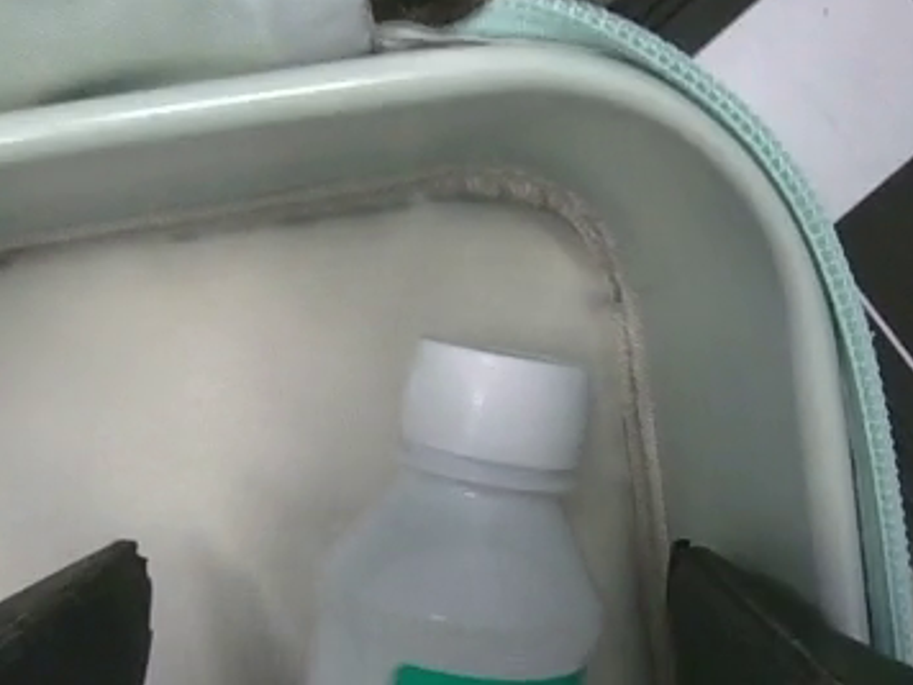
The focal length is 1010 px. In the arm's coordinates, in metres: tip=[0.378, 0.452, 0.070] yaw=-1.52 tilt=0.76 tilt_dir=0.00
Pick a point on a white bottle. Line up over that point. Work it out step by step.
White bottle: pixel (460, 609)
Going straight down, the gripper lands at: (407, 568)
Gap right in the image ≈ 0.007 m
Gap up in the image ≈ -0.004 m
Image right, in the arm's axes = (cos(yaw), sin(yaw)) = (cos(-1.52), sin(-1.52)) = (0.051, -0.999)
Image up, in the arm's axes = (-sin(yaw), cos(yaw)) = (0.999, 0.051)
Move = gap right × image right + gap up × image up = 0.007 × (0.051, -0.999) + (-0.004) × (0.999, 0.051) = (-0.004, -0.007) m
Target = tip + move = (0.378, 0.452) + (-0.004, -0.007) = (0.374, 0.445) m
Length of the move = √((-0.004)² + (-0.007)²) = 0.008 m
Lined up already (within 0.02 m)? 0.008 < 0.02, so yes
